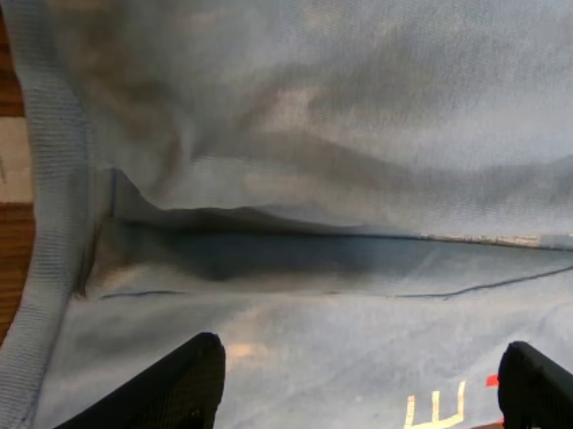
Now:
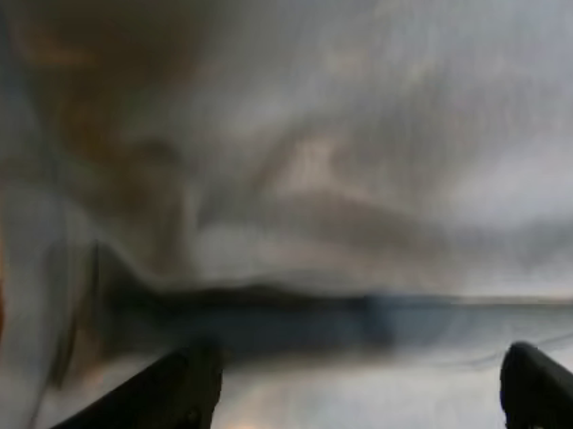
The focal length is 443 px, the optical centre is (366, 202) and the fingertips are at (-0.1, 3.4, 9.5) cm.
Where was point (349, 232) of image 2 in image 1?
[325, 170]
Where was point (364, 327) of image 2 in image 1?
[345, 257]
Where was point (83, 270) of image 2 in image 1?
[103, 192]
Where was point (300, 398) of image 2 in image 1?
[289, 319]
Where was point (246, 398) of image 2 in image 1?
[241, 317]
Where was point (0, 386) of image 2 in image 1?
[32, 293]
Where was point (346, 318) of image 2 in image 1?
[328, 247]
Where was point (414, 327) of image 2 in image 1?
[389, 259]
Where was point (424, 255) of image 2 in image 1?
[393, 195]
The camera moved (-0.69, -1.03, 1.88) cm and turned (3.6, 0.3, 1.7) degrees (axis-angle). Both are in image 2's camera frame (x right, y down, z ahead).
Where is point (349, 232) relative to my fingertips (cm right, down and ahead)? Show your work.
Match in image 1: (325, 170)
Lens distortion: small
With the camera's turn undone = (325, 170) rotated by (-3.6, -0.3, -1.7) degrees = (322, 199)
Shift in y = 199 − 232 = -33 px
Pixels from centre = 199 − 202 = -3 px
Depth = (focal length × move down − pixels from centre × move ahead) ÷ shift = (443 × (-1.03) − (-3) × 1.88) ÷ (-33) = (-456.29 − (-5.64)) ÷ (-33) = -450.65 ÷ (-33) = 13.7 cm
Right of the camera = (x − centre x) × depth ÷ focal length = (349 − 366) × 13.7 ÷ 443 = -0.5 cm
Down from the camera = (y − centre y) × depth ÷ focal length = (232 − 202) × 13.7 ÷ 443 = 0.9 cm
Offset = (right, down, depth) − fingertips = (-0.5, 0.9, 13.7) − (-0.1, 3.4, 9.5) = (-0.4, -2.5, 4.2) cm
Between the fingers? no
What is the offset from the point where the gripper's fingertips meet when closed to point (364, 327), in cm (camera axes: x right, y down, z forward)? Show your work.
Match in image 1: (345, 257)
Lens distortion: small
With the camera's turn undone = (345, 257) rotated by (-3.6, -0.3, -1.7) degrees = (345, 286)
Shift in y = 286 − 327 = -41 px
Pixels from centre = 286 − 202 = 84 px
Depth = (focal length × move down − pixels from centre × move ahead) ÷ shift = (443 × (-1.03) − 84 × 1.88) ÷ (-41) = (-456.29 − 157.92) ÷ (-41) = -614.21 ÷ (-41) = 15.0 cm
Right of the camera = (x − centre x) × depth ÷ focal length = (364 − 366) × 15.0 ÷ 443 = -0.1 cm
Down from the camera = (y − centre y) × depth ÷ focal length = (327 − 202) × 15.0 ÷ 443 = 4.2 cm
Offset = (right, down, depth) − fingertips = (-0.1, 4.2, 15.0) − (-0.1, 3.4, 9.5) = (0.0, 0.8, 5.5) cm
Between the fingers? no
